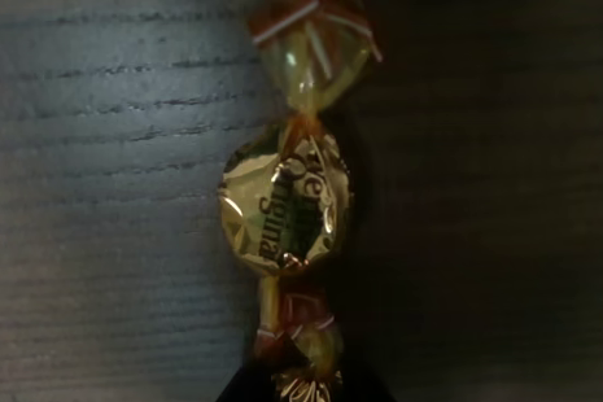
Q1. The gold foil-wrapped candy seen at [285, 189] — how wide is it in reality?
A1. I'd estimate 1 in.

